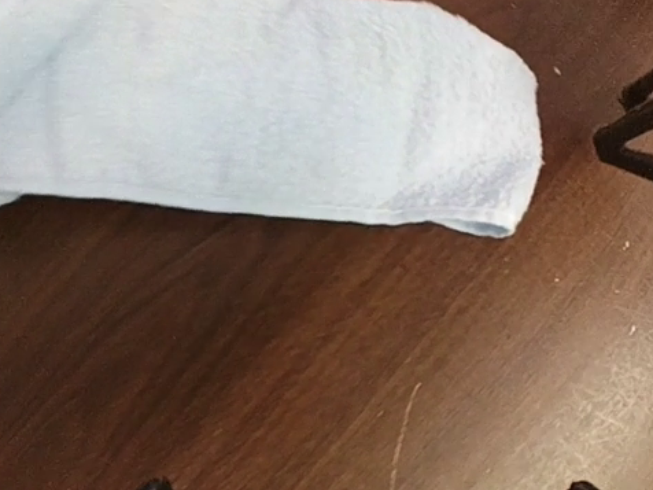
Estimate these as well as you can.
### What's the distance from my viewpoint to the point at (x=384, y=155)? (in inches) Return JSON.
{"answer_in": 7.9}

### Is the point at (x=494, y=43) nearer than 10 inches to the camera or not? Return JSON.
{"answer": true}

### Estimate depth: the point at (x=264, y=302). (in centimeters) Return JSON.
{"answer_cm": 20.1}

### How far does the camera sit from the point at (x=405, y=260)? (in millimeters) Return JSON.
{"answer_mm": 209}

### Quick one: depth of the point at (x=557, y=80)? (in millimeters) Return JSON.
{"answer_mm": 242}

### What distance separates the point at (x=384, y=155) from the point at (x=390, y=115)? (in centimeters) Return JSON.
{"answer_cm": 1.8}

